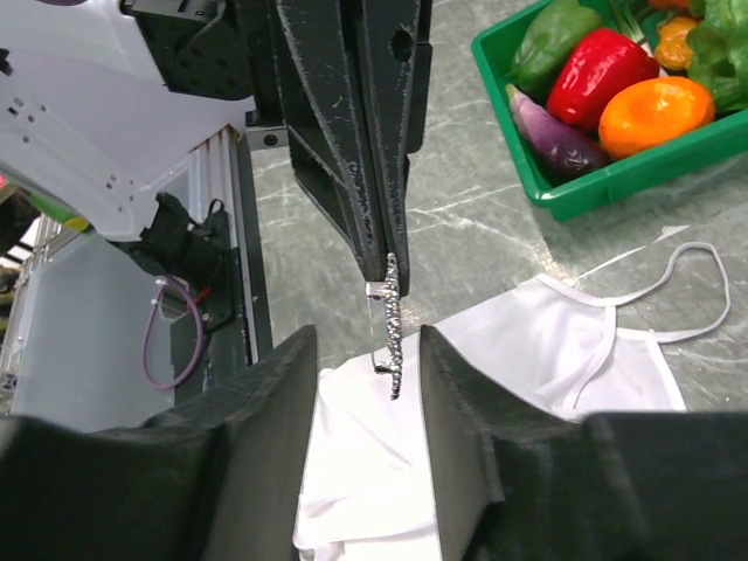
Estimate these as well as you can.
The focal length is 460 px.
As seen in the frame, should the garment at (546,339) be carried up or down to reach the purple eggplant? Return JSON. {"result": "up"}
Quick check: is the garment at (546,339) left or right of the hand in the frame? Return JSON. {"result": "right"}
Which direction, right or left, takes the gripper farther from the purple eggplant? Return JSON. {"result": "left"}
